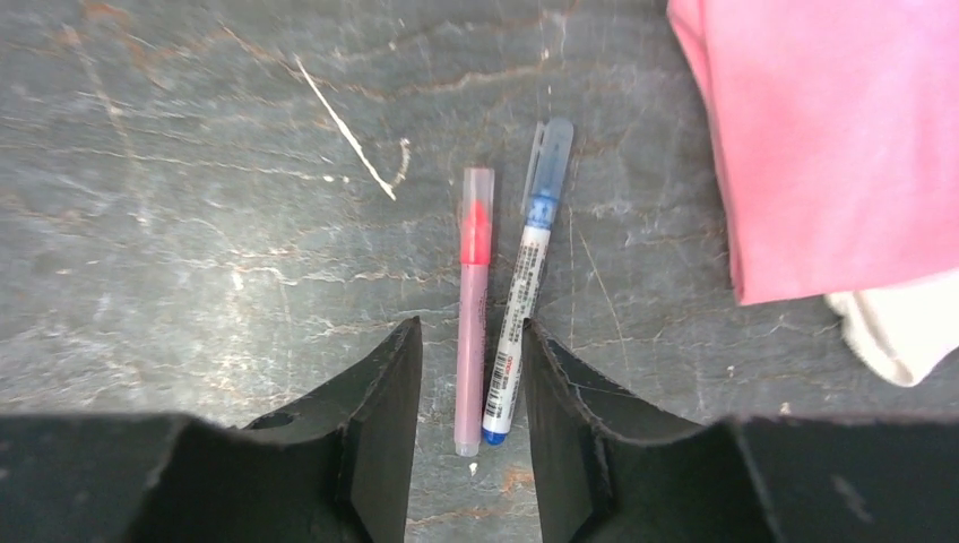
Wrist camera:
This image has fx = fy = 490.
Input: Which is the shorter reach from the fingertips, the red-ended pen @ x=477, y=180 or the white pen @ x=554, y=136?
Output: the red-ended pen
